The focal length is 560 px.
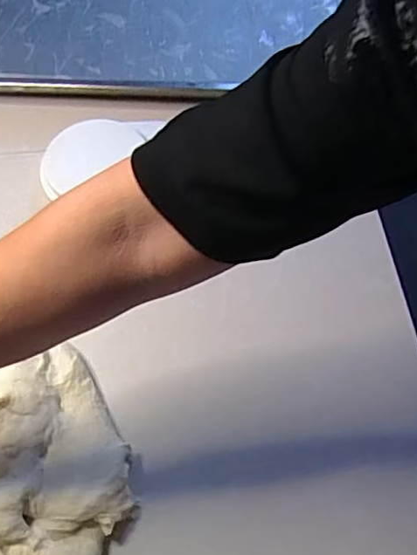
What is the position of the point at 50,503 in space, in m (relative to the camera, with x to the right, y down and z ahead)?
(-0.133, 0.188, 0.452)

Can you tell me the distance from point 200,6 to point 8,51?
28.9cm

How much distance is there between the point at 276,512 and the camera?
1.720 feet

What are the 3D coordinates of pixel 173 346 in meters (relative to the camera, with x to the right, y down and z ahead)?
(-0.039, 0.069, 0.570)

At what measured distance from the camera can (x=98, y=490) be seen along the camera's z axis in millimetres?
466

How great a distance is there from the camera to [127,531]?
0.49m

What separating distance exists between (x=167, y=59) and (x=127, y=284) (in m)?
0.54

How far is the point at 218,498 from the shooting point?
0.52 m

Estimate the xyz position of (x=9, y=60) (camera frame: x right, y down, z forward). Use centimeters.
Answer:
(-28.3, -30.9, 75.1)

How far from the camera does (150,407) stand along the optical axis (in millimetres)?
548

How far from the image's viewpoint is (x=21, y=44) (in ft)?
2.52

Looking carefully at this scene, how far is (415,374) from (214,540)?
0.787 ft

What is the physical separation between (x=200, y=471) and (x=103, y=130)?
0.40 m

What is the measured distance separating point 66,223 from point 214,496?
1.048 ft

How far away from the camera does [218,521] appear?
513 mm

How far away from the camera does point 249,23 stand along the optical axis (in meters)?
0.81

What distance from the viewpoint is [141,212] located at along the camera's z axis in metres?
0.31

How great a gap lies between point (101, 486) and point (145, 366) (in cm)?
12.9
